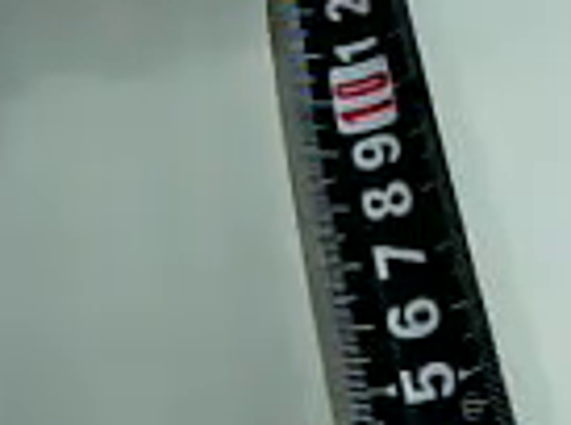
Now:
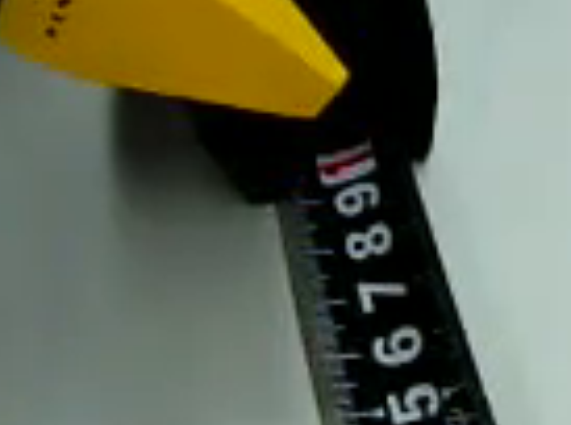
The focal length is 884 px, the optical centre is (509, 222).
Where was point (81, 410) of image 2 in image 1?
[79, 69]
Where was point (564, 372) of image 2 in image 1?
[505, 34]
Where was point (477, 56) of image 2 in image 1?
out of view
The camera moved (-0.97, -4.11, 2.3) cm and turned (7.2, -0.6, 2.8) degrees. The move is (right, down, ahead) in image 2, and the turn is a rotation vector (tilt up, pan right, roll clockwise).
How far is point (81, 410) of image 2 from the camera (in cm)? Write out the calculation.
Same point in image 1: (79, 69)
Lens distortion: too large to triangulate
Depth by eye ≈ 14.7 cm
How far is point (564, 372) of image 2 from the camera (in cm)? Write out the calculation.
Same point in image 1: (505, 34)
Lens distortion: small
With the camera's turn undone = (505, 34) rotated by (-7.2, 0.6, -2.8) degrees = (508, 148)
Shift in y = 148 - 372 = -224 px
Pixels from centre = 148 - 222 = -74 px
Depth = (focal length * move down - pixels from centre * move ahead) / shift = (884 * (-4.11) - (-74) * 2.3) / (-224) = (-3633.24 - (-170.2)) / (-224) = -3463.04 / (-224) = 15.5 cm
